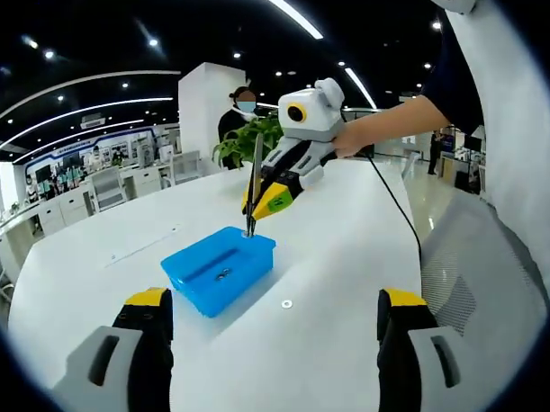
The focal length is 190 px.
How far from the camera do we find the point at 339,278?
0.954 feet

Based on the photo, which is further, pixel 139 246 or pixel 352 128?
pixel 139 246

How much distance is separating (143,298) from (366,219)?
1.765ft

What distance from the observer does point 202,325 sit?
0.679 ft

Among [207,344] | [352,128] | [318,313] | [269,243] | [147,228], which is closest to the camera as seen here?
[207,344]

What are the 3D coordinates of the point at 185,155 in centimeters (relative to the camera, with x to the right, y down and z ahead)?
(-125.9, -72.1, 241.4)

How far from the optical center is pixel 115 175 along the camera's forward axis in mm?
1751

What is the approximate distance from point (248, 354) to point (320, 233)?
1.057 feet

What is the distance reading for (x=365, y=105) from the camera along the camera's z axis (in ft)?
15.74

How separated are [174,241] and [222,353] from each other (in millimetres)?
329

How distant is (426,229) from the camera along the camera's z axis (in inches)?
78.61

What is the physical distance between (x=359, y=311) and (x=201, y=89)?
12.177 ft

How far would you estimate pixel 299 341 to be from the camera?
0.19 meters

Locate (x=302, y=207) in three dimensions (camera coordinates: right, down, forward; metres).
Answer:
(0.090, 0.004, 0.610)

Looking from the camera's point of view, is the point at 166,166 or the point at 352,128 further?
the point at 166,166

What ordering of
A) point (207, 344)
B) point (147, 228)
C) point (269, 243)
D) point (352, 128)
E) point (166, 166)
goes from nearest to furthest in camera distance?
point (207, 344), point (352, 128), point (269, 243), point (147, 228), point (166, 166)

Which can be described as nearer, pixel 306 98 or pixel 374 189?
pixel 306 98

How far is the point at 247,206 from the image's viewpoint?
0.21 m

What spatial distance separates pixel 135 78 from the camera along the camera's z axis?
99.06 inches

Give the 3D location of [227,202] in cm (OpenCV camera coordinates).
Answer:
(-17.5, -1.2, 68.2)

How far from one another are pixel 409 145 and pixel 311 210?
5.85 metres

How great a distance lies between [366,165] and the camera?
1415 mm

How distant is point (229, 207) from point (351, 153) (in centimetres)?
46.3
